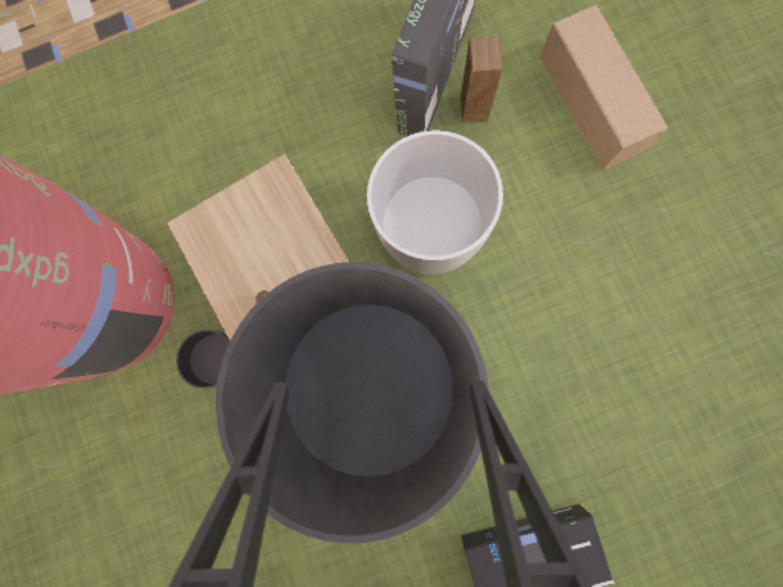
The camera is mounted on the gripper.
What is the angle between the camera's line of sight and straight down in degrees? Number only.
9
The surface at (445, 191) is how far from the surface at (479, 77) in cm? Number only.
6.2
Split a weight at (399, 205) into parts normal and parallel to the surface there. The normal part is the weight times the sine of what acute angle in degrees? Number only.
89
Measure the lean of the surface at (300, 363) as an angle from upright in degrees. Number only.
89
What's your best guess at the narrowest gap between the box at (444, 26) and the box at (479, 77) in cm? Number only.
1.1
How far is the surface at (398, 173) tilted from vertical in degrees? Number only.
4
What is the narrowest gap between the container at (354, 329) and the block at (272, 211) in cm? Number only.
0.5
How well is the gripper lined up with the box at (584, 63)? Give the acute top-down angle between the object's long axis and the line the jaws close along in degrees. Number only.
67
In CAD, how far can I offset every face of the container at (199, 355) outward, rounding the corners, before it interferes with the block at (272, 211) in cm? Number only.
0.5
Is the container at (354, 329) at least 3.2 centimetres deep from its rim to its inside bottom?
yes
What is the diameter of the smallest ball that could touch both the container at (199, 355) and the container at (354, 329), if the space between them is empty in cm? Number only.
2.4
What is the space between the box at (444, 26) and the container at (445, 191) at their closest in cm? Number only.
1.9
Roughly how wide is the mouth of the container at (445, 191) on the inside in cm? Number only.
6.0
